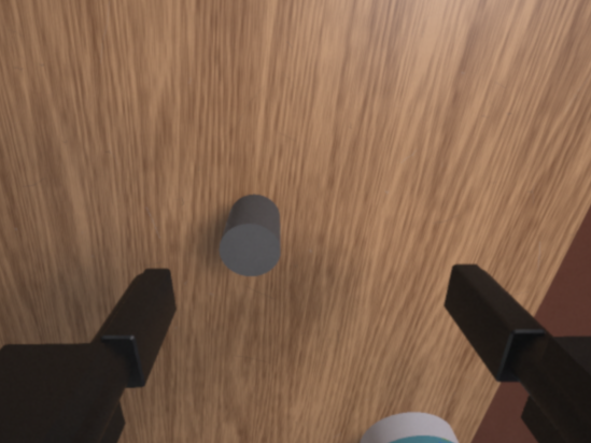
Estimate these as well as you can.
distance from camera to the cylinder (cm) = 13.4
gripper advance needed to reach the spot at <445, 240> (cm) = 6.5
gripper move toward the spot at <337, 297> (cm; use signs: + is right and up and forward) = (2.4, -5.6, 6.5)
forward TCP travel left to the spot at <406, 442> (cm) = 4.9
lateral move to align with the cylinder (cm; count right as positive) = -2.1
